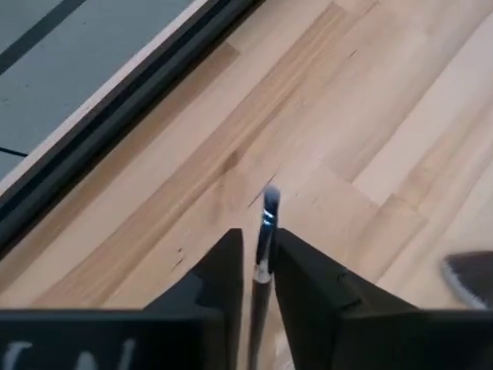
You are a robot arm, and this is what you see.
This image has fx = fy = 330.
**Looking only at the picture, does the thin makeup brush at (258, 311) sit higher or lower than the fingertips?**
The thin makeup brush at (258, 311) is lower in the picture.

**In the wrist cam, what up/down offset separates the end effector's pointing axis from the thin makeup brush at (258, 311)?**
Roughly 7.7 centimetres down.

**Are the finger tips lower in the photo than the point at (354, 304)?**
No.

